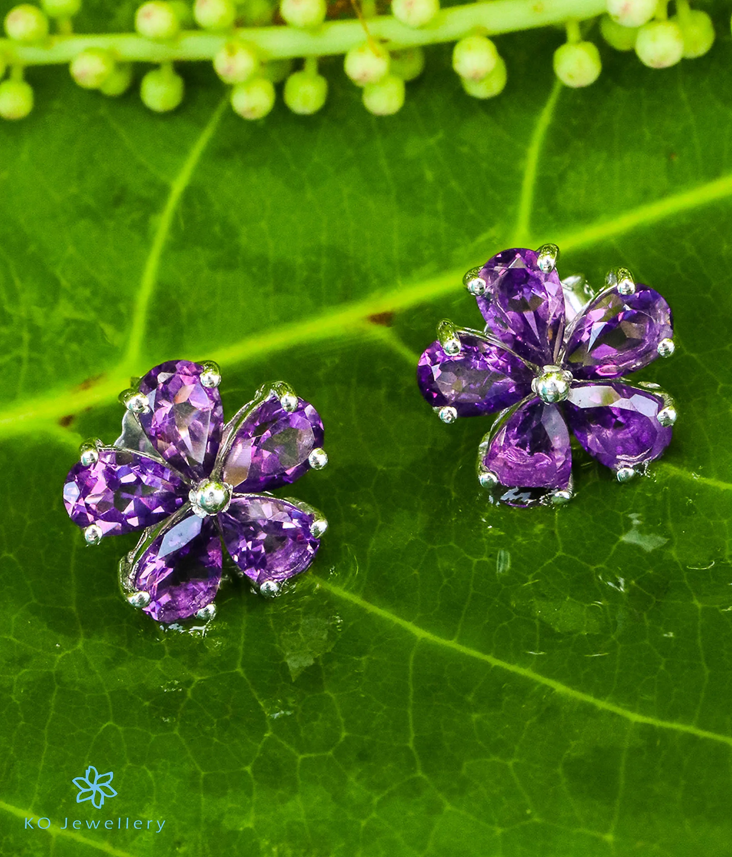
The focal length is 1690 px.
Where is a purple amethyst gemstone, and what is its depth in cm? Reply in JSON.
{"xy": [121, 492], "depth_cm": 8.3}
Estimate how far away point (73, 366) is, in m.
0.092
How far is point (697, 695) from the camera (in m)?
0.081
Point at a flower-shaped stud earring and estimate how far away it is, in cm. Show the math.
Position in the image: (200, 489)
Endpoints: (89, 542), (316, 414)
Apparent span = sqrt((316 - 89)^2 + (542 - 414)^2) = 261 px
True span: about 1.3 cm
Distance from the camera = focal length * true span / apparent span = 1690 * 1.3 / 261 = 8.4 cm
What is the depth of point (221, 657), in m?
0.084
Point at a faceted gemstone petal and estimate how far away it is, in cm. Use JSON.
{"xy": [183, 416], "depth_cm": 8.4}
